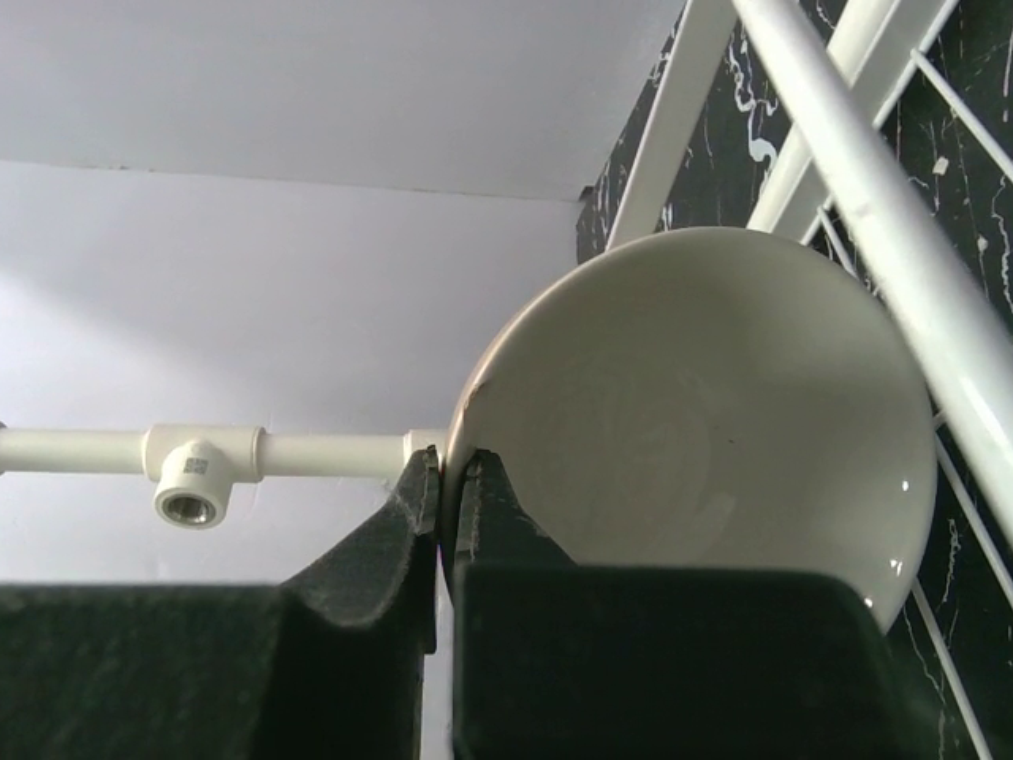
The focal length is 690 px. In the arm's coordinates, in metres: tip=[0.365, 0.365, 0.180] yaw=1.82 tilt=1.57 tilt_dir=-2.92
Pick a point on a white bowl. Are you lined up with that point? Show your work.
White bowl: at (695, 402)
Going straight down, the gripper lands at: (883, 486)
Gap right in the picture ≈ 0.003 m
Gap up in the picture ≈ 0.020 m
Picture right, in the arm's axes = (cos(yaw), sin(yaw)) = (cos(1.82), sin(1.82)) = (-0.247, 0.969)
Picture up, in the arm's axes = (-sin(yaw), cos(yaw)) = (-0.969, -0.247)
Move = gap right × picture right + gap up × picture up = 0.003 × (-0.247, 0.969) + 0.020 × (-0.969, -0.247) = (-0.020, -0.002) m
New position = tip + move = (0.365, 0.365) + (-0.020, -0.002) = (0.345, 0.363) m
Distance to move = √((-0.020)² + (-0.002)²) = 0.02010 m
Lined up (within 0.02 m)? 0.02010 ≥ 0.02, so no
